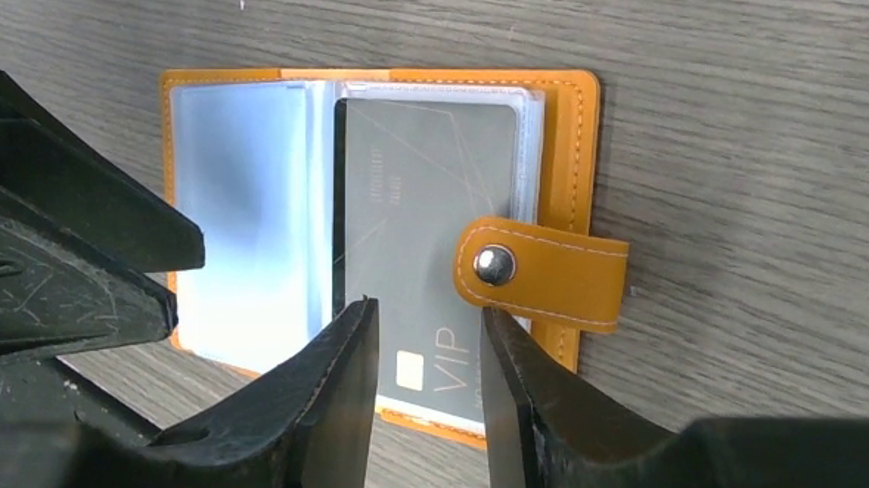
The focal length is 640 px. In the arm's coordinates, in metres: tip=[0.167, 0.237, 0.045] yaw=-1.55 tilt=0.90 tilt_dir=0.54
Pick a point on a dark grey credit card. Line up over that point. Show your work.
Dark grey credit card: at (427, 233)
Spot straight below the gripper: (470, 302)
Error right in the picture ≈ -0.013 m
Error up in the picture ≈ 0.017 m
Picture right, in the arm's axes = (cos(yaw), sin(yaw)) = (cos(-1.55), sin(-1.55)) = (0.021, -1.000)
Picture up, in the arm's axes = (-sin(yaw), cos(yaw)) = (1.000, 0.021)
Move = error right · picture right + error up · picture up = -0.013 · (0.021, -1.000) + 0.017 · (1.000, 0.021) = (0.017, 0.013) m
New position = tip + move = (0.167, 0.237) + (0.017, 0.013) = (0.184, 0.250) m
Distance to move = √(0.017² + 0.013²) = 0.021 m
Lined up to begin with (within 0.02 m)? 0.021 ≥ 0.02, so no
